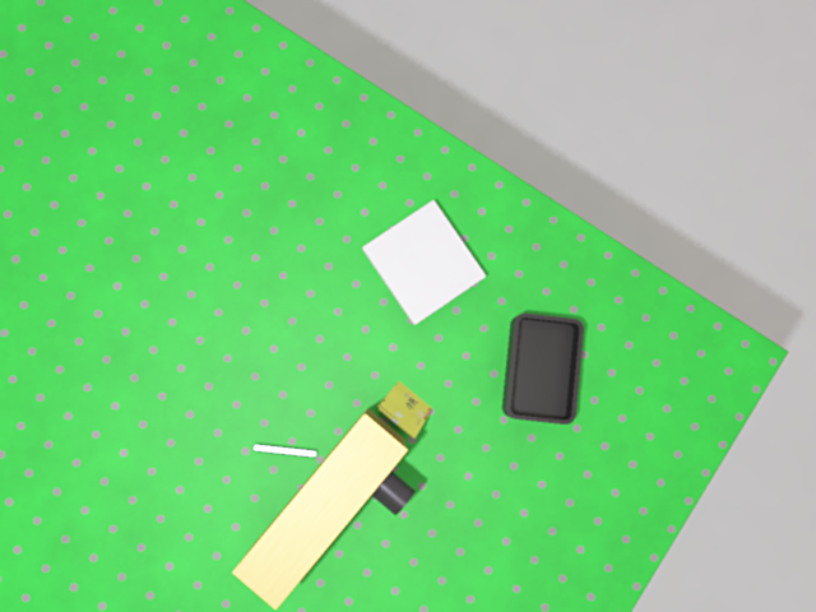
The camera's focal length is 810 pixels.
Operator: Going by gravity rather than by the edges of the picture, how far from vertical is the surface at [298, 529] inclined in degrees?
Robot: 90°
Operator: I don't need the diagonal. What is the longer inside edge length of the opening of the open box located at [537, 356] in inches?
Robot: 4 in
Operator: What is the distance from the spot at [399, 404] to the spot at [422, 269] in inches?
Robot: 6 in
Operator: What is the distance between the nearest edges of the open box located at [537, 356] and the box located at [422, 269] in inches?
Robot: 2 in
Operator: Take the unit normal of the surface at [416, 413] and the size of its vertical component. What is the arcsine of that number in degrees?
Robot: 27°
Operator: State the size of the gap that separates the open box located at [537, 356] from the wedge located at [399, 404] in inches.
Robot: 3 in
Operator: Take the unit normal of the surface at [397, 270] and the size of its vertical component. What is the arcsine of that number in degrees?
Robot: 90°
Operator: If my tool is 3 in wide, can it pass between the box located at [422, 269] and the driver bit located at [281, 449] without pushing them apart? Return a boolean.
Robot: True
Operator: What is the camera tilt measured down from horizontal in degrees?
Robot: 85°
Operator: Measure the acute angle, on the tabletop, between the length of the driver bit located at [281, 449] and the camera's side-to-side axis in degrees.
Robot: 6°
